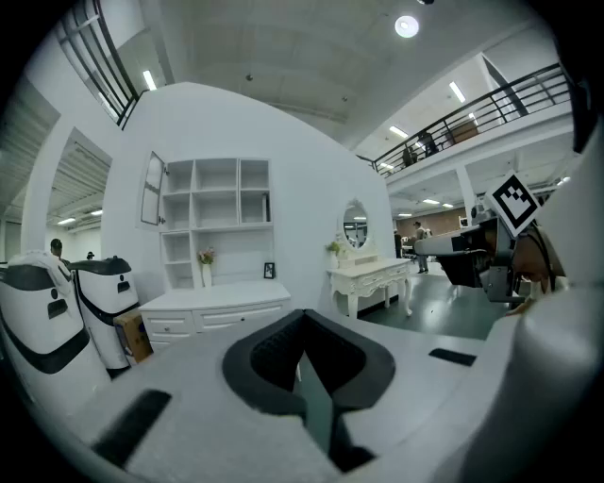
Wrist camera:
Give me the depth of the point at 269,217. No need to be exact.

4 feet

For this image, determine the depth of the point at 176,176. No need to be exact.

4 feet

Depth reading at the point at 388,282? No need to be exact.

5 feet

